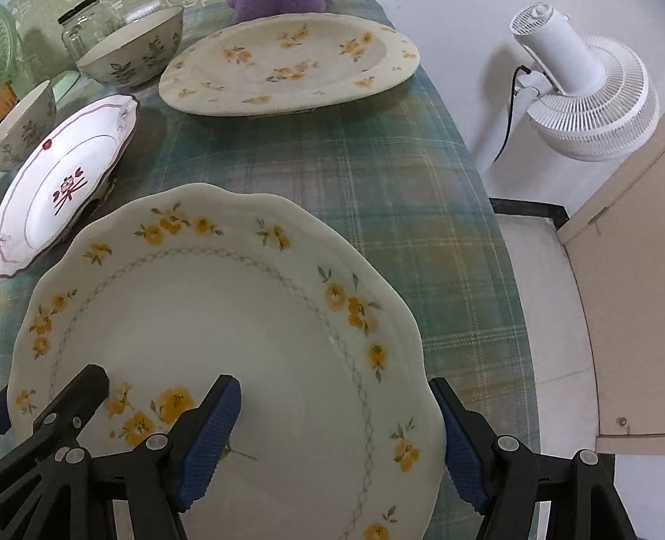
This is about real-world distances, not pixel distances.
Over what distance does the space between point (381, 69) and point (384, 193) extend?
0.093 meters

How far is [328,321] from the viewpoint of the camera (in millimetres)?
118

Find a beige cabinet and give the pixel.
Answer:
(653, 308)

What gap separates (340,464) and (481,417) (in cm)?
5.7

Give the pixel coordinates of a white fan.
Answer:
(579, 91)

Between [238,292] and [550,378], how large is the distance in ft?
3.485

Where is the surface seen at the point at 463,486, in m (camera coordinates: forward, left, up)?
(0.066, -0.039, -0.062)

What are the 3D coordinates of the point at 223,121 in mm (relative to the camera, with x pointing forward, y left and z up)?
(196, 79, 111)

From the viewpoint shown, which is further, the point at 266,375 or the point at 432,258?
the point at 432,258

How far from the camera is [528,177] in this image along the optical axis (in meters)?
0.828

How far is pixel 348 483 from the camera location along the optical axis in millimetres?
95

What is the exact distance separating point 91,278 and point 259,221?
96 millimetres

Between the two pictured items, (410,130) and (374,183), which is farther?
(410,130)

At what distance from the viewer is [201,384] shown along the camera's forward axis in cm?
11.8

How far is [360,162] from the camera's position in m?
0.175

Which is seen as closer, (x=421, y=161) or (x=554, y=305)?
(x=421, y=161)

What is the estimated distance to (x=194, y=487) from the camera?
0.195 feet

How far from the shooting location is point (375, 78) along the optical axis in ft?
0.539

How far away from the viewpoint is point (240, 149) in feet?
0.596
